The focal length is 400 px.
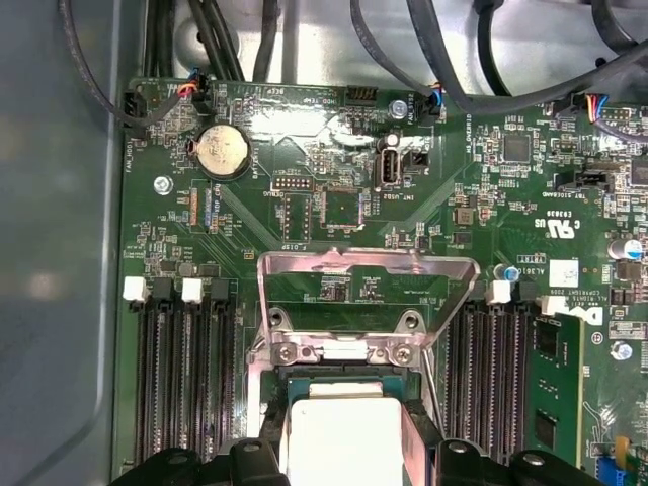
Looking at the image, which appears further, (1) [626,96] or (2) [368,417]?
(1) [626,96]

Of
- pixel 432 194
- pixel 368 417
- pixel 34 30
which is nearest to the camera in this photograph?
pixel 34 30

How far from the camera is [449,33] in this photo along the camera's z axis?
0.18 meters

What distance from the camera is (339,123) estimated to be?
16.6 centimetres

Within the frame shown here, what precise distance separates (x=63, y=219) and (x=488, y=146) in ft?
0.53

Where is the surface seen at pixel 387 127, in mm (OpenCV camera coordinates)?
(27, -50, 167)

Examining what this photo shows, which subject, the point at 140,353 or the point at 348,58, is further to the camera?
the point at 348,58

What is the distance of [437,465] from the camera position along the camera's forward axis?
0.10 metres

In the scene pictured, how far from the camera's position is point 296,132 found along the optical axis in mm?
164

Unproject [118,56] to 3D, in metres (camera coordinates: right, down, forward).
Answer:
(-0.079, -0.074, 0.154)

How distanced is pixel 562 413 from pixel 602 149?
0.369 ft

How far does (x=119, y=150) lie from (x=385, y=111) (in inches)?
4.27

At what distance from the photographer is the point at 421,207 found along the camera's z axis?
16.7 centimetres

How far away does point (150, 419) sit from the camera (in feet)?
0.51

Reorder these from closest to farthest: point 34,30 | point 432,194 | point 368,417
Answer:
point 34,30 → point 368,417 → point 432,194

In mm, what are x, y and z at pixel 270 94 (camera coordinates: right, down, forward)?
(-21, -62, 164)

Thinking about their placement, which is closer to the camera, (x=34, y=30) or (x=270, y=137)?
(x=34, y=30)

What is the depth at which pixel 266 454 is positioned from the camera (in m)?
0.10

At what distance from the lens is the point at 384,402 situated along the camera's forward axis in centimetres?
14.8

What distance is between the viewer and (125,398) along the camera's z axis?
15.6 cm

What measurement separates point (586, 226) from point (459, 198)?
58 millimetres

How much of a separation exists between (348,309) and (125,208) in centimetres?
9.9

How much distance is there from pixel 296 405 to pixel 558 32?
20.4 cm
